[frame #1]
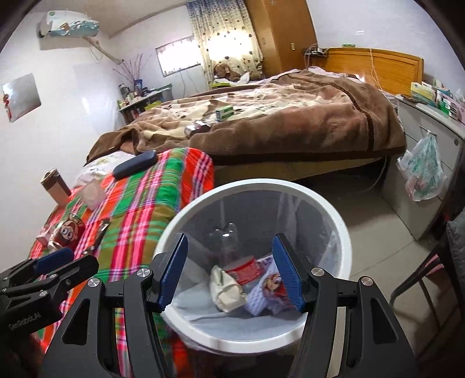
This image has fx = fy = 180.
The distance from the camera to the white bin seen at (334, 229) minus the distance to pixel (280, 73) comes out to -55 inches.
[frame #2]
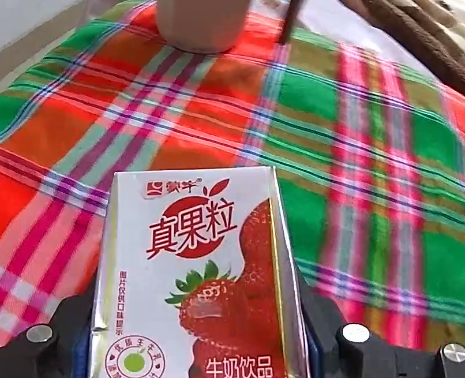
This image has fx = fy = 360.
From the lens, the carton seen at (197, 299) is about 3 inches away.
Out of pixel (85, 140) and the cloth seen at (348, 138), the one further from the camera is the cloth seen at (348, 138).
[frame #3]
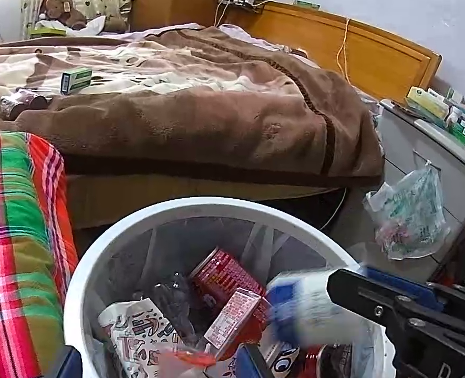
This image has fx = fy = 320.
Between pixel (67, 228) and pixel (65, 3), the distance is 92 inches.
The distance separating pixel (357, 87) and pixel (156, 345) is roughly 54 inches.
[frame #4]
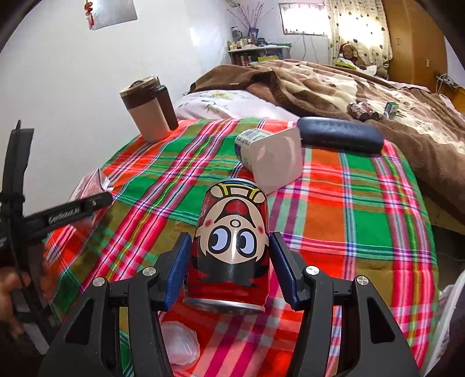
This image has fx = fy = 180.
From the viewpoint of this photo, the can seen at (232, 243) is 4 inches away.
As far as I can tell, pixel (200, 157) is 10 inches from the camera.
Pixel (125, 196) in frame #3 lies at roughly 24 inches from the camera.
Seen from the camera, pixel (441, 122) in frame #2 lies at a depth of 10 inches.
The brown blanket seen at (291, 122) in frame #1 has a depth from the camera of 23 inches.
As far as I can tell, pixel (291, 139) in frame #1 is 23 inches from the camera.
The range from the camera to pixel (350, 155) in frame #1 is 23 inches.
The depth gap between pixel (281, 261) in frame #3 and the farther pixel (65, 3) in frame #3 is 64 inches.
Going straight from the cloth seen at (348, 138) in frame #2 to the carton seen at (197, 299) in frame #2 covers 7 inches.
